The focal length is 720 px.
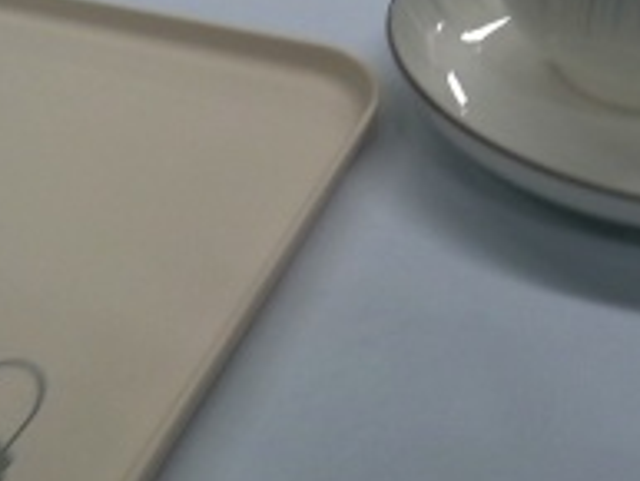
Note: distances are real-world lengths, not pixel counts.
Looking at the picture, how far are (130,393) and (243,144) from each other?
10.5 cm

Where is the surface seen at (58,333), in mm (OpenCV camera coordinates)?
(-74, 26, 199)

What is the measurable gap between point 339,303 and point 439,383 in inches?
1.44

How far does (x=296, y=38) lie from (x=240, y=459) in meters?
0.17

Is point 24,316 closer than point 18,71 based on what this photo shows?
Yes

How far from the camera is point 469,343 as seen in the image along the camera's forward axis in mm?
197

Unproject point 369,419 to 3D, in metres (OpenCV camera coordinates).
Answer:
(0.012, 0.045, 0.182)

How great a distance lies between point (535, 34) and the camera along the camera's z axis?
23.3 centimetres

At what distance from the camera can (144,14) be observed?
0.993ft

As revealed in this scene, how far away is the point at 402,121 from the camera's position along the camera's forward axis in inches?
10.40

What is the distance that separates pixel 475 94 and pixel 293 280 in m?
0.10

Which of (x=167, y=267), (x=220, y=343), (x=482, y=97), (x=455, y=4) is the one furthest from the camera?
(x=455, y=4)

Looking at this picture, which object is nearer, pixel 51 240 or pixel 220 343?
pixel 220 343

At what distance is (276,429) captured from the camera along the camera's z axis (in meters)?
0.18

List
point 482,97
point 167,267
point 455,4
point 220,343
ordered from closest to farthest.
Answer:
point 220,343, point 167,267, point 482,97, point 455,4

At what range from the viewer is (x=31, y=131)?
0.27 m

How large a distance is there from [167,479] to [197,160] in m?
0.12

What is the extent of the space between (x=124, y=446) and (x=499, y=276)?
114 millimetres

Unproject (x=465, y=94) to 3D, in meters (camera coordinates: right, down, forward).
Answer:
(0.051, -0.052, 0.260)

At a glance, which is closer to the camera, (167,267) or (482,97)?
(167,267)

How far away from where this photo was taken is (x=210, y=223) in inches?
8.97

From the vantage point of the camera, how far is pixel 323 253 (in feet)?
0.72

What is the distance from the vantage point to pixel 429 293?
0.687ft
